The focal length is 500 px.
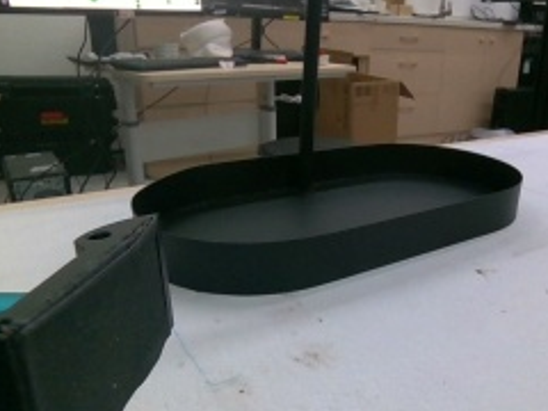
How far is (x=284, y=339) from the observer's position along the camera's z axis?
9.05 inches

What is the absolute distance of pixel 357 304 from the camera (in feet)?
0.835

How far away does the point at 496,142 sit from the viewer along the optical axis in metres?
0.607

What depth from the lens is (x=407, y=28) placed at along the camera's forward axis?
2.651 meters

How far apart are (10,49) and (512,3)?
288.9 centimetres

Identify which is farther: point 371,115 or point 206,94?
point 371,115

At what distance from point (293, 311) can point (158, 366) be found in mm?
69

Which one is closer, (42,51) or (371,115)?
(371,115)

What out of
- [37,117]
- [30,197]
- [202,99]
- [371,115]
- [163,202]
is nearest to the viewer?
[163,202]

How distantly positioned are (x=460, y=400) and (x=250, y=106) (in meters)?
1.937

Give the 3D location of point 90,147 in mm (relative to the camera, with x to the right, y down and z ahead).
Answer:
(-903, -291, 2657)

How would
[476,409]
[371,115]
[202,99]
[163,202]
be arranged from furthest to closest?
[371,115]
[202,99]
[163,202]
[476,409]

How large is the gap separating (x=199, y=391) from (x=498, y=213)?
238 millimetres

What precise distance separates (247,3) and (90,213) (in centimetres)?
166.5

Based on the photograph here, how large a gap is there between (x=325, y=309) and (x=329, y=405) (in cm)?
6.8

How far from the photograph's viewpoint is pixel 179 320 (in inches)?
9.77

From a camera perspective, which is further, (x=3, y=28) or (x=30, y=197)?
(x=3, y=28)

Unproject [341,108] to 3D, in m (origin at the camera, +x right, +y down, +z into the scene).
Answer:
(0.311, -0.444, 2.254)

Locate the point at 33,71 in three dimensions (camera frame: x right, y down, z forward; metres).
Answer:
(-1.193, -0.672, 2.713)

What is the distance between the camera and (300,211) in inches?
15.06

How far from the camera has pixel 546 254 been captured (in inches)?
11.86

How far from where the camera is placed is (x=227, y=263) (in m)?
0.261

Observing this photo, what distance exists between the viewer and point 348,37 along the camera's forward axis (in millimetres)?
2520
